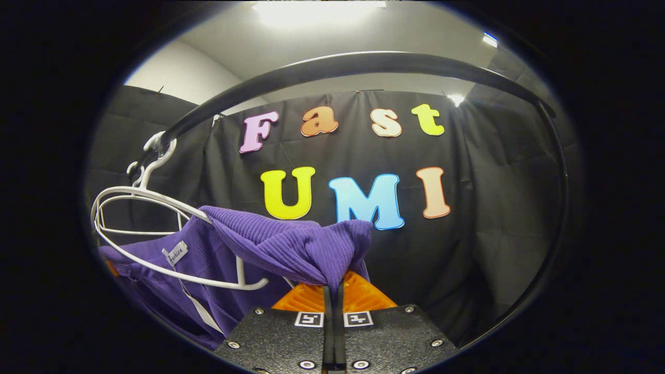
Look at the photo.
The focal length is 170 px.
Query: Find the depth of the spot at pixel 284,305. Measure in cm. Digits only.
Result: 7.4
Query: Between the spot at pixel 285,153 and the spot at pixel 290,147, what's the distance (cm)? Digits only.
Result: 3.9
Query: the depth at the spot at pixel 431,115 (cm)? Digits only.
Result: 71.3
